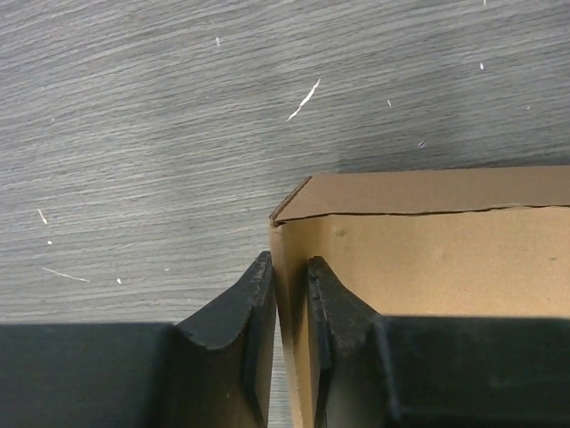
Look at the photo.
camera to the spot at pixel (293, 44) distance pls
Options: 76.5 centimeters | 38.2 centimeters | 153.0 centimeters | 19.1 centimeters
19.1 centimeters
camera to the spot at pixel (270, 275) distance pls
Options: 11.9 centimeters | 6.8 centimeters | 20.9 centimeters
11.9 centimeters
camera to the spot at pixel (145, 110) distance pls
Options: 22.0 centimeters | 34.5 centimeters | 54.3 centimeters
22.0 centimeters
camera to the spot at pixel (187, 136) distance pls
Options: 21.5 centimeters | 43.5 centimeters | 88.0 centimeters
21.5 centimeters
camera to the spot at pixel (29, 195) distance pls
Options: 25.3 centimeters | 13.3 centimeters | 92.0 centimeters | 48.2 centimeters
25.3 centimeters
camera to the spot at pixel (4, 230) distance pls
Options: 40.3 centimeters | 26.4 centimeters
26.4 centimeters
